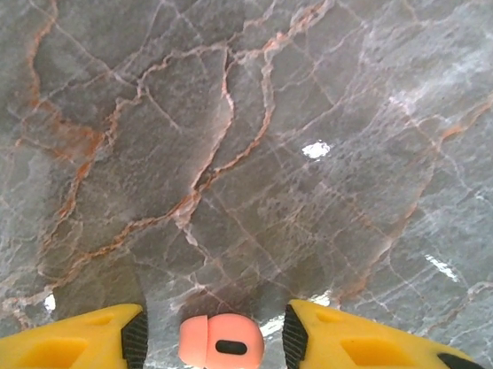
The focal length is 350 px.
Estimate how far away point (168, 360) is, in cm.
9.7
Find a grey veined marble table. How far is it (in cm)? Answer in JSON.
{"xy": [191, 109], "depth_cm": 7.2}
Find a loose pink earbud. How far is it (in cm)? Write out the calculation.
Position in the image: (223, 346)
Endpoints: (179, 357), (262, 357)
Apparent size = 262 - 179 = 83 px
Real size: about 2.1 cm
Depth = focal length * real size / apparent size = 350 * 2.1 / 83 = 8.9 cm
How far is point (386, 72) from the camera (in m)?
0.075
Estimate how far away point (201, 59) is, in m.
0.069
